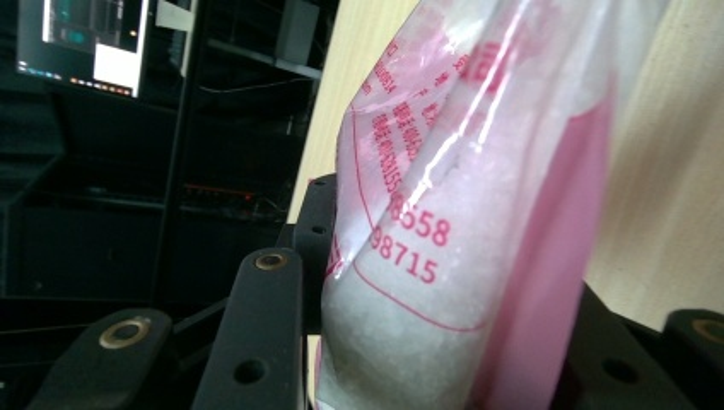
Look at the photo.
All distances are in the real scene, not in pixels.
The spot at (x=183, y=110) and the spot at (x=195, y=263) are 58.9 cm apart.
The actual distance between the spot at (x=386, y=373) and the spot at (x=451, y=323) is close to 1.7 cm.
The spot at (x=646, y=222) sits 15.4 cm from the camera.
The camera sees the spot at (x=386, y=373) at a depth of 6.8 cm.
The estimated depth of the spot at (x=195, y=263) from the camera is 138.7 cm.
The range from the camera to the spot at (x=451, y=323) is 6.1 cm.
